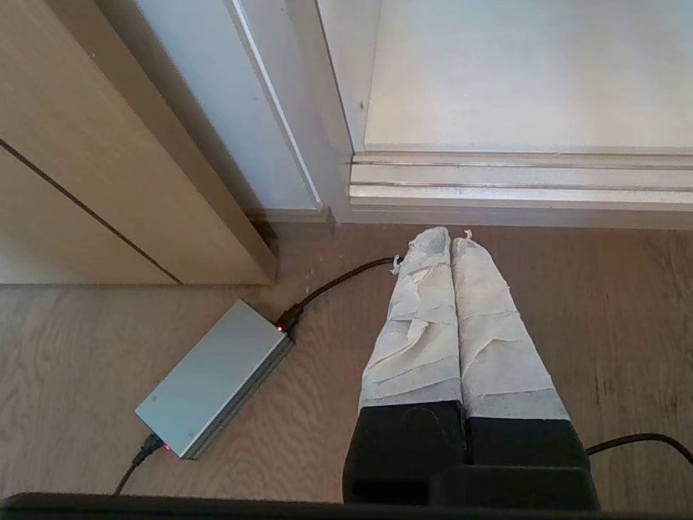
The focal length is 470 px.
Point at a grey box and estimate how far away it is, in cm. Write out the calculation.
Position in the image: (200, 396)
Endpoints: (161, 438), (268, 322)
Span in the image = √((268 - 161)² + (438 - 322)²) = 158 px
True span ≈ 21.1 cm
Distance from the camera = focal length · true span / span in the image = 470 · 21.1 / 158 = 62.8 cm
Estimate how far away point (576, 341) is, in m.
0.719
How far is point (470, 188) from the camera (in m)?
0.765
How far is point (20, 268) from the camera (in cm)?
71.8
